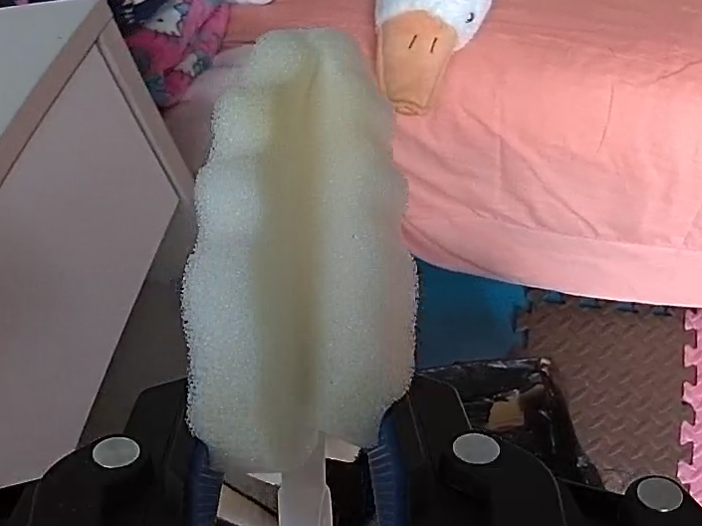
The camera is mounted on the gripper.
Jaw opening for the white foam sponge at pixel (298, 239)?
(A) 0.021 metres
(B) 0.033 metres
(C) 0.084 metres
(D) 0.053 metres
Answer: (B)
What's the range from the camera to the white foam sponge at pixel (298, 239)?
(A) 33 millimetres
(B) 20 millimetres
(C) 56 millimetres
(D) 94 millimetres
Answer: (D)
